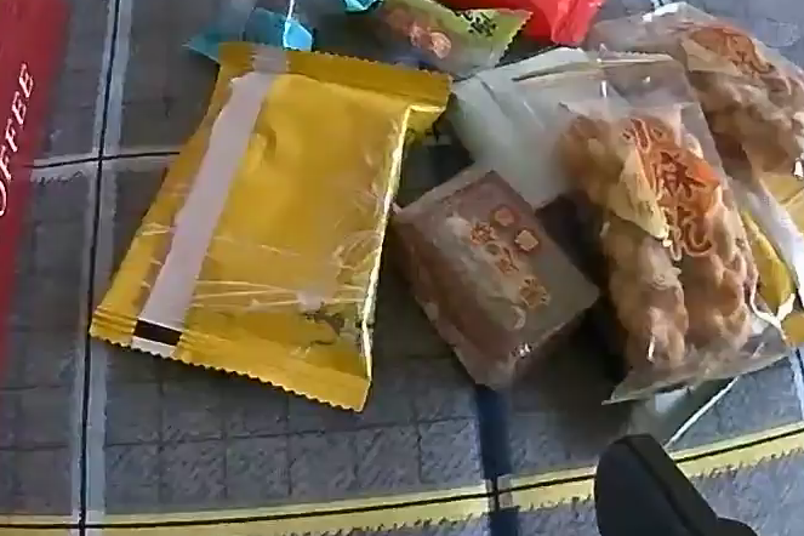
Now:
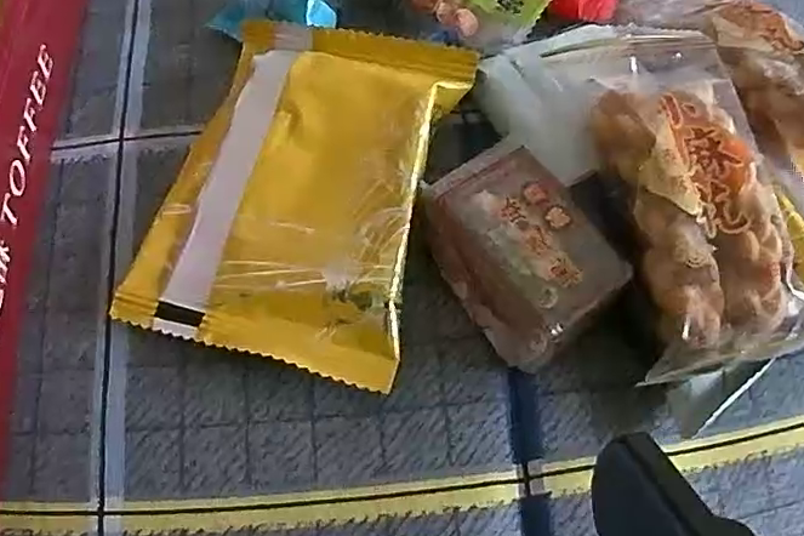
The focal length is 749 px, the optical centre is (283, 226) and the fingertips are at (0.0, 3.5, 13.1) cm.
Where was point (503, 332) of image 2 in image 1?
[472, 352]
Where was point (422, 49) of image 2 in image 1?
[396, 72]
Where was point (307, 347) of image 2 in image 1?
[282, 366]
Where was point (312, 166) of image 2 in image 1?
[287, 188]
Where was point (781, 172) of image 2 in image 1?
[748, 195]
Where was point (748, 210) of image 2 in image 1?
[714, 233]
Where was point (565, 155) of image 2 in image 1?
[535, 179]
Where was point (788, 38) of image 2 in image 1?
[758, 61]
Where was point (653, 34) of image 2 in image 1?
[623, 58]
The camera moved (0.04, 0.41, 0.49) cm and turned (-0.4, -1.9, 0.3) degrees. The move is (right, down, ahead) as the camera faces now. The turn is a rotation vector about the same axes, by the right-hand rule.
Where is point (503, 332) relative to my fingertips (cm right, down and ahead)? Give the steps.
Same point in image 1: (472, 352)
Lens distortion: small
Corrected for the turn = (472, 352) rotated by (0.4, 1.9, -0.3) degrees = (499, 347)
Disparity in y = 347 - 332 = 15 px
Pixels from centre = 347 - 226 = 121 px
Depth = (focal length * move down - pixels from centre * move ahead) / disparity = (749 * 0.41 - 121 * 0.49) / 15 = (307.09 - 59.29) / 15 = 247.8 / 15 = 16.5 cm
Right of the camera ~ 5.0 cm
Down from the camera ~ 2.4 cm
From the fingertips = (right, down, depth) - fingertips = (5.0, 2.4, 16.5) - (0.0, 3.5, 13.1) = (5.0, -1.1, 3.4) cm
Is that point where the fingertips would close? no
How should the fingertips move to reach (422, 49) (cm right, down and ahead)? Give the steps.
Same point in image 1: (396, 72)
Lens distortion: too large to triangulate
Estimated depth ~ 20.5 cm
Right of the camera ~ 3.9 cm
Down from the camera ~ -5.0 cm
From the fingertips = (right, down, depth) - fingertips = (3.9, -5.0, 20.5) - (0.0, 3.5, 13.1) = (3.9, -8.5, 7.4) cm
Is that point where the fingertips would close? no
